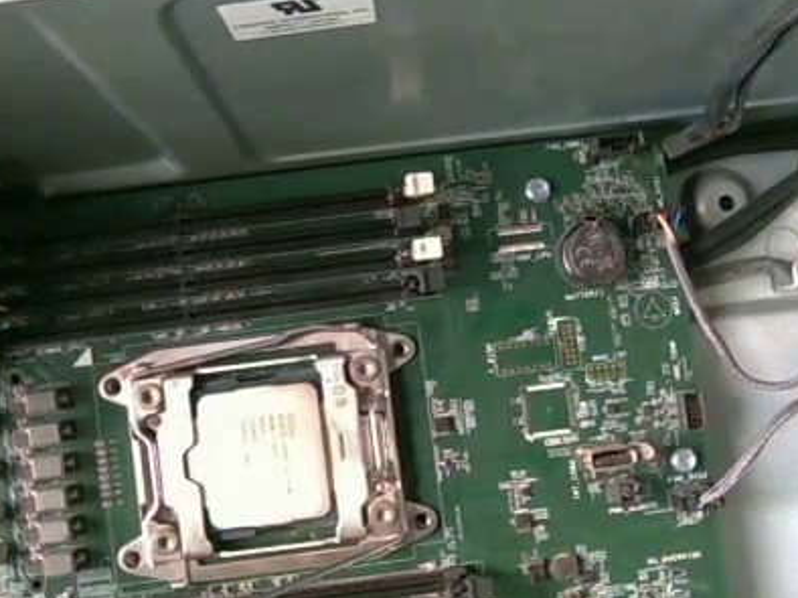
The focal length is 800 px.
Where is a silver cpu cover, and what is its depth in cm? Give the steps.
Position in the image: (264, 436)
Opposite edges: (135, 471), (395, 438)
Apparent span = √((395 - 135)² + (471 - 438)²) = 262 px
True span ≈ 8.3 cm
Distance from the camera = focal length × true span / apparent span = 800 × 8.3 / 262 = 25.3 cm
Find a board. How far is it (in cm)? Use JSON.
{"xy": [543, 371], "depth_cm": 26.4}
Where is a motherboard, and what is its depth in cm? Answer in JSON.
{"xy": [124, 467], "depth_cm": 26.0}
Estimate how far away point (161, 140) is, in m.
0.226
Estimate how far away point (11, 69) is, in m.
0.174
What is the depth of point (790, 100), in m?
0.263
